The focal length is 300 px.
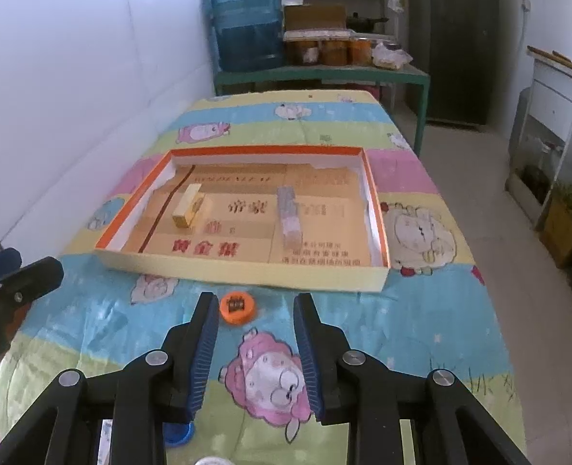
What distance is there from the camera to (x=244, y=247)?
31.3 centimetres

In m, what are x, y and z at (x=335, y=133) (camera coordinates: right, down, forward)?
(0.094, -0.182, 0.527)

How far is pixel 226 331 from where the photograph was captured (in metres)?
0.24

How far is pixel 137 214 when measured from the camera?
353 millimetres

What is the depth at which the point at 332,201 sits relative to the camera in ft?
1.18

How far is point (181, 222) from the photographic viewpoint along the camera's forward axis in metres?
0.33

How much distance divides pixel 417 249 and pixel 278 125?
383 millimetres

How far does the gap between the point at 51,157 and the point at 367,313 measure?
422 millimetres

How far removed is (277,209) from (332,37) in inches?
36.06

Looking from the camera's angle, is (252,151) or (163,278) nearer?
(163,278)

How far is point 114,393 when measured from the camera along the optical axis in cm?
6.3

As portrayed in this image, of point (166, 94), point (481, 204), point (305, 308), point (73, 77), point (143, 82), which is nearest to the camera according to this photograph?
point (305, 308)

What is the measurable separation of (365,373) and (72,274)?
1.145 ft

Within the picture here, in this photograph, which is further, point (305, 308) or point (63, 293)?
point (63, 293)

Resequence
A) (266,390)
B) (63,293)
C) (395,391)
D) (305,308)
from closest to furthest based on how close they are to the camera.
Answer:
(395,391), (305,308), (266,390), (63,293)

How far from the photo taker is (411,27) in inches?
63.74

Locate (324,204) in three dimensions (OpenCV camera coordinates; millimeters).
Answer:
(47, -34, 357)

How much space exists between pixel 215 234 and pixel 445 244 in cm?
26.4

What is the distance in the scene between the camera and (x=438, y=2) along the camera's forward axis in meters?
1.28

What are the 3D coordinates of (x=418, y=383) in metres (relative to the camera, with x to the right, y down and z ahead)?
(0.040, 0.044, 0.073)

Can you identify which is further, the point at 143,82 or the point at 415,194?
the point at 143,82

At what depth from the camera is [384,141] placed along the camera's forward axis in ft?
1.64

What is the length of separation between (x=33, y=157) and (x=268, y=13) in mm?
950
